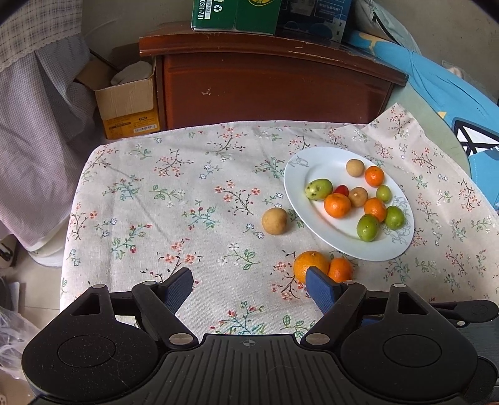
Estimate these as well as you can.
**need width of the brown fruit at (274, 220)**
1.1 in

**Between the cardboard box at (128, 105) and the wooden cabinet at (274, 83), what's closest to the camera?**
the wooden cabinet

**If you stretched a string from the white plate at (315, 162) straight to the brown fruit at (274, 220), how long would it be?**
5.7 in

